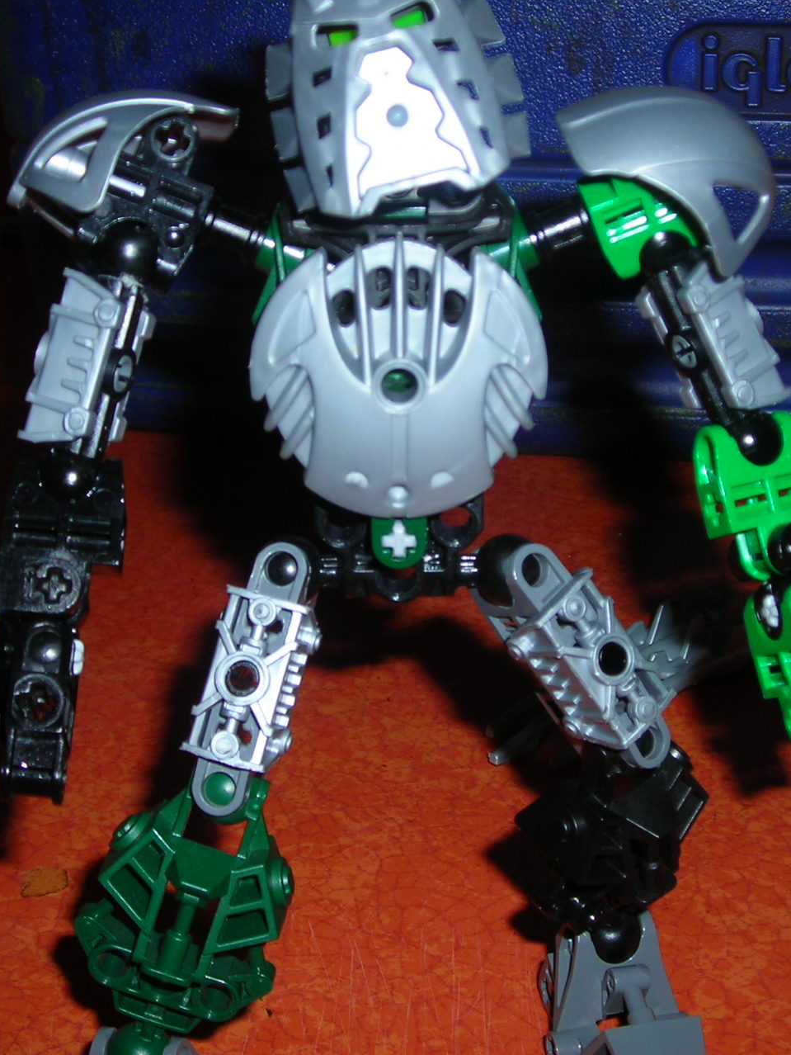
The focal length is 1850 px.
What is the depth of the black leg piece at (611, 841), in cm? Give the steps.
Endpoints: (611, 750), (611, 963)
Actual size: about 3.2 cm
Size in the image = 963 - 750 = 213 px
Distance from the camera = focal length * actual size / size in the image = 1850 * 3.2 / 213 = 27.8 cm
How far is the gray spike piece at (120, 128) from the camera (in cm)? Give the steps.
Endpoints: (8, 204), (200, 99)
Actual size: about 3.2 cm
Size in the image = sqrt((200 - 8)^2 + (204 - 99)^2) = 219 px
Distance from the camera = focal length * actual size / size in the image = 1850 * 3.2 / 219 = 27.0 cm
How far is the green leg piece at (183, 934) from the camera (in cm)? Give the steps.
Endpoints: (185, 791), (185, 1035)
Actual size: about 3.5 cm
Size in the image = 1035 - 791 = 244 px
Distance from the camera = focal length * actual size / size in the image = 1850 * 3.5 / 244 = 26.5 cm
